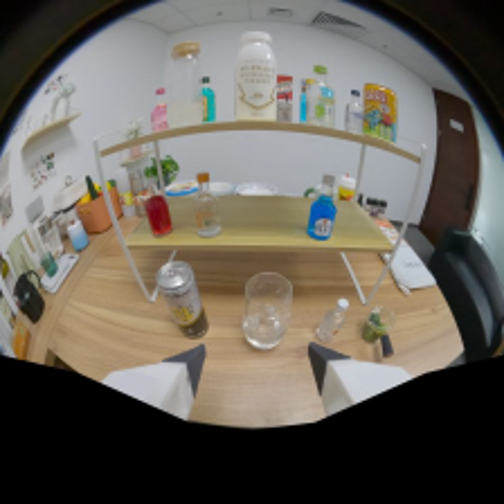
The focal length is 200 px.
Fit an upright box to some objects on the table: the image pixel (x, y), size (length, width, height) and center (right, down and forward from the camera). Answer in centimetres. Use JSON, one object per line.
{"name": "silver beverage can", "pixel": [176, 282], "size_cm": [5.3, 4.8, 14.6], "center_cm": [-10.5, 9.1, 29.4]}
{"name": "clear glass cup", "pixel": [381, 320], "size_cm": [5.8, 5.7, 5.3], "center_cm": [24.2, 14.4, 30.2]}
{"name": "clear glass cup", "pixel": [268, 295], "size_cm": [6.6, 6.4, 13.4], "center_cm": [2.2, 10.3, 28.8]}

